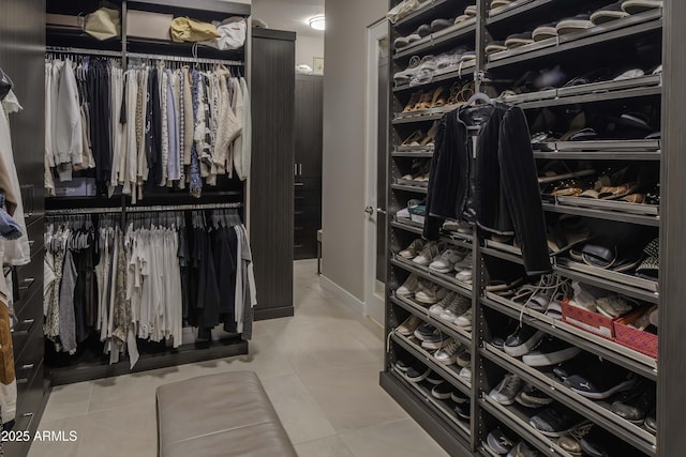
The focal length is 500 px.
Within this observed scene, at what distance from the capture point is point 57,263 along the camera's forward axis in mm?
2990

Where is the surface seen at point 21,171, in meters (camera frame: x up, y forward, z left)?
(0.25, 2.23, 1.43)

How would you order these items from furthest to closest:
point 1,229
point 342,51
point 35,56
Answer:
point 342,51 → point 35,56 → point 1,229

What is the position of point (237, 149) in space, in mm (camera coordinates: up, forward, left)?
(529, 3326, 705)

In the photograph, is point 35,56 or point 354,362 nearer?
point 35,56

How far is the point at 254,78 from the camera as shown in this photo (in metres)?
4.11

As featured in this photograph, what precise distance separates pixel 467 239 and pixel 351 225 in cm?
242

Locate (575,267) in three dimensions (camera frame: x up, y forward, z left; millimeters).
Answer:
(-135, 1747, -814)

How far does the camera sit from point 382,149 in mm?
4164

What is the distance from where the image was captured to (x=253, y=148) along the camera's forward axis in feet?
13.7

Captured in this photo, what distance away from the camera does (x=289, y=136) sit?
4266mm

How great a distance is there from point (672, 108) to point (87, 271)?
3100mm

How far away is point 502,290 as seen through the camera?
2143mm

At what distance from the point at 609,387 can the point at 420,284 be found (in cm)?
127

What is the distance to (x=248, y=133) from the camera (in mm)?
3359

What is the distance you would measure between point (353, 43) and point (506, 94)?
2757mm

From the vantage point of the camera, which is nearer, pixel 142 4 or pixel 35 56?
pixel 35 56

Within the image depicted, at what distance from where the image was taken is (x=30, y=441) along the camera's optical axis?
240cm

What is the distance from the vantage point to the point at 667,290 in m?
1.42

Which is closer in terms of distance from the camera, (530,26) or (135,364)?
(530,26)

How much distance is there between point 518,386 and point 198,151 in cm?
232

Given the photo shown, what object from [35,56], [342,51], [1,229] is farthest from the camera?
[342,51]

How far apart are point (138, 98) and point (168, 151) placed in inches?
14.4
